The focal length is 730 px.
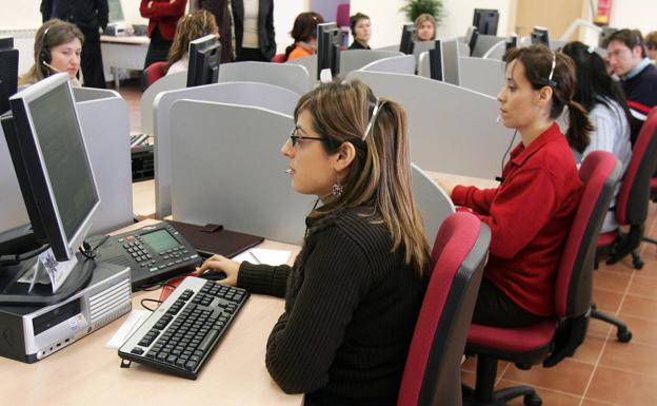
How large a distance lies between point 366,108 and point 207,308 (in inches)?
20.5

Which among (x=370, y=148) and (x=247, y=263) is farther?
(x=247, y=263)

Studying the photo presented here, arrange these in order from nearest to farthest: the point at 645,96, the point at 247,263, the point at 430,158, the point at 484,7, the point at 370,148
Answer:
the point at 370,148 → the point at 247,263 → the point at 430,158 → the point at 645,96 → the point at 484,7

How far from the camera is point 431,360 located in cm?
121

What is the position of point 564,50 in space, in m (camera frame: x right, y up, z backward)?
(0.87, 0.56, -2.69)

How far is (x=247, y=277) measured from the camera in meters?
1.64

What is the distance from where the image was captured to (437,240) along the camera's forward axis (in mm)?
1401

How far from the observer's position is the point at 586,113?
8.11 feet

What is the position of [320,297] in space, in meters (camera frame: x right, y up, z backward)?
(-0.01, -0.16, -1.21)

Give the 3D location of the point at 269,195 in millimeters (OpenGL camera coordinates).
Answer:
(-162, 20, -1993)

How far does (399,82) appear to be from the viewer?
3059 millimetres

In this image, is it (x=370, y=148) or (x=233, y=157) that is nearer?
(x=370, y=148)

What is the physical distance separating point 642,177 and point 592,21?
6.31m

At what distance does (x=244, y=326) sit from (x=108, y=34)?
7.49 meters

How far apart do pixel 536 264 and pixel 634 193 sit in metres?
0.97

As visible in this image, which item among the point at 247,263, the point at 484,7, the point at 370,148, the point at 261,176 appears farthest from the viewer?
the point at 484,7

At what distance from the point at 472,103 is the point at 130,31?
657cm

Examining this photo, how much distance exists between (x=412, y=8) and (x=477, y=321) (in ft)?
24.0

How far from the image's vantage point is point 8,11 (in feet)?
23.9

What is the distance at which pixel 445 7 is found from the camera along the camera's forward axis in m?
8.80

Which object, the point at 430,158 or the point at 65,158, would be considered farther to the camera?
the point at 430,158

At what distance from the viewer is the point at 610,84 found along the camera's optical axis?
2.68 metres

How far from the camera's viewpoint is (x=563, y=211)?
1.90 metres
